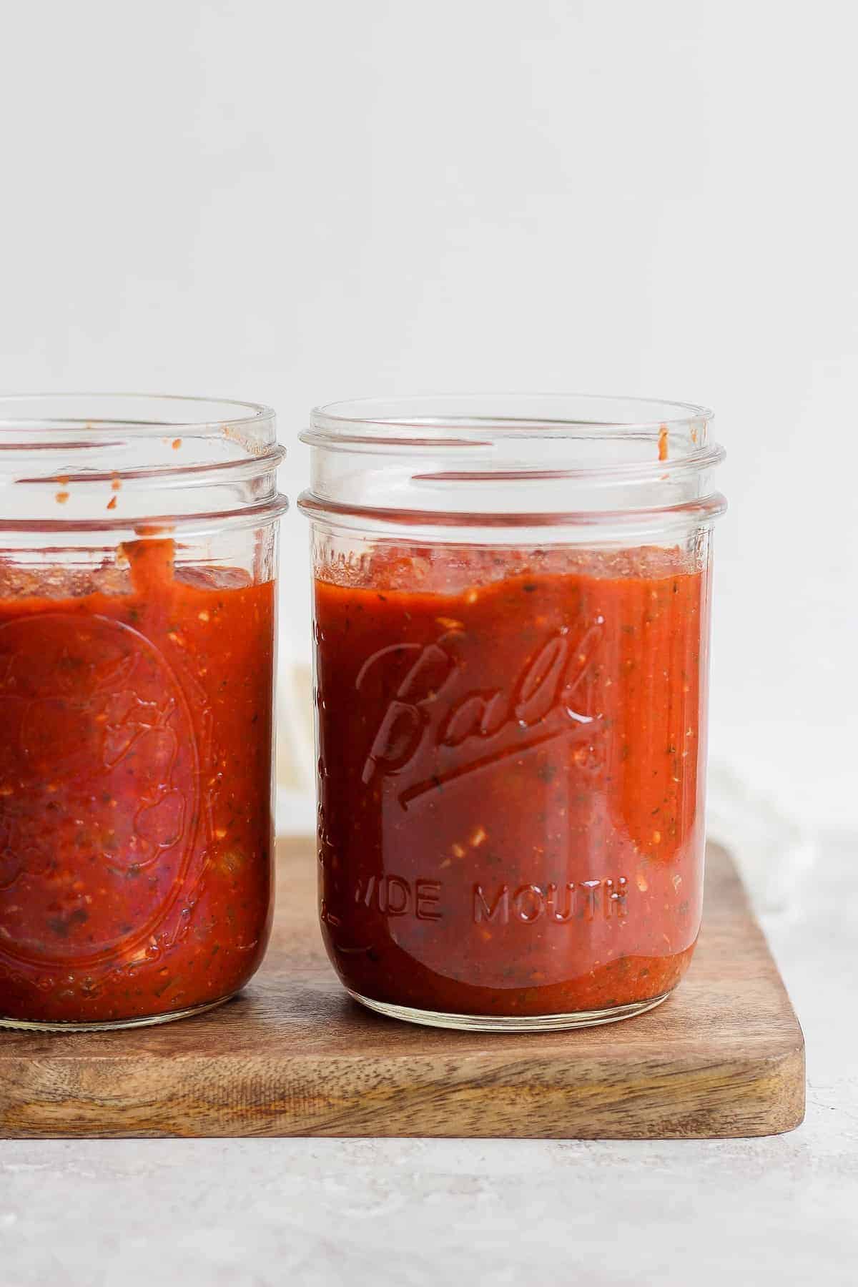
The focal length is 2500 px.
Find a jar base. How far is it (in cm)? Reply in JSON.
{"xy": [508, 1018], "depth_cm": 49.4}
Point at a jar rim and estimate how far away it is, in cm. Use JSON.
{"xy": [494, 416], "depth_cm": 54.3}
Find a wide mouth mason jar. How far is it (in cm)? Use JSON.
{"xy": [512, 704], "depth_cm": 48.2}
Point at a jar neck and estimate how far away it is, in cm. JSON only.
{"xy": [513, 466], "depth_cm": 48.9}
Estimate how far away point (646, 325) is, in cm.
70.6
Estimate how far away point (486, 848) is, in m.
0.48
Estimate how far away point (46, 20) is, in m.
0.68
